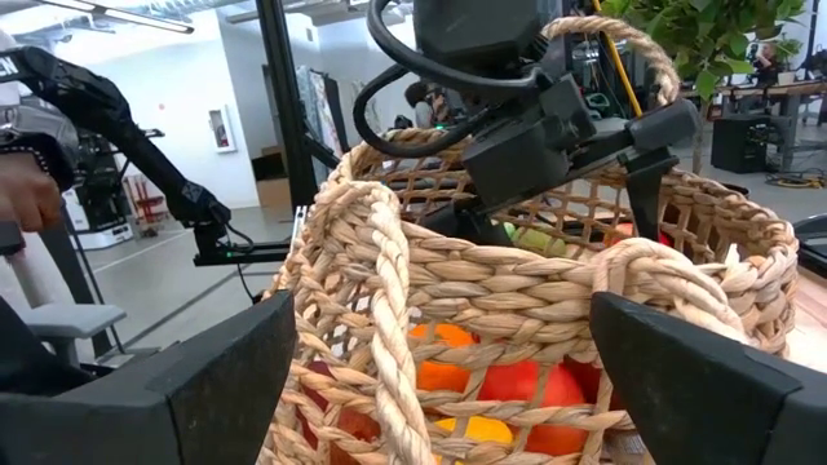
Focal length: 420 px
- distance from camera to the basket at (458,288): 15.3 centimeters
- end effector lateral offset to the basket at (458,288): right 0.6 centimeters
